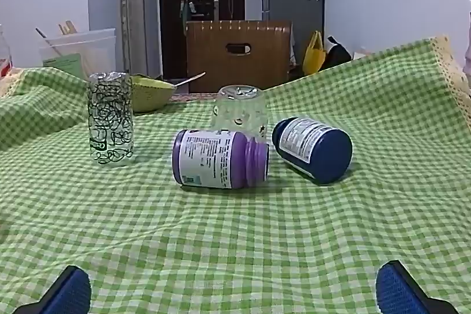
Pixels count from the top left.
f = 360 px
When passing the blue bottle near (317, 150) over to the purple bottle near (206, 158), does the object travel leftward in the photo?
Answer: yes
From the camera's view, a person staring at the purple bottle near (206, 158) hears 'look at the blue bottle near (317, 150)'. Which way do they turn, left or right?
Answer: right
